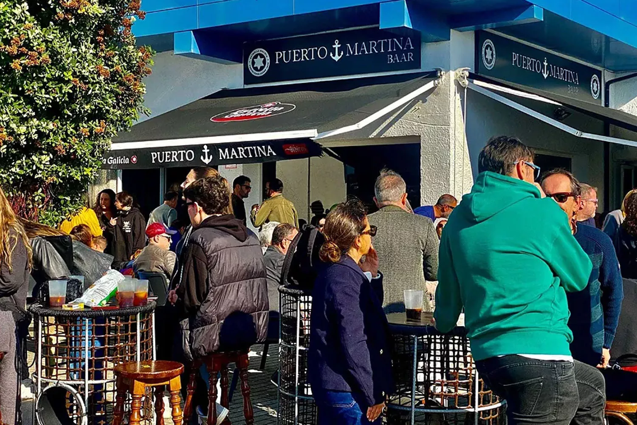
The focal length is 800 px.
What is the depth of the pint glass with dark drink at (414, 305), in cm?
489.1
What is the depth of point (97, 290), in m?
5.348
